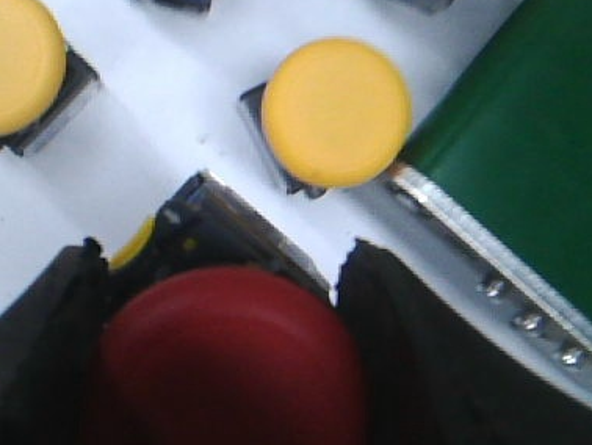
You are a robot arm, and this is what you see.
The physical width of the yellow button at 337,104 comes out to 3.9 cm.
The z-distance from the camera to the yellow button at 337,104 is 19.6 cm.
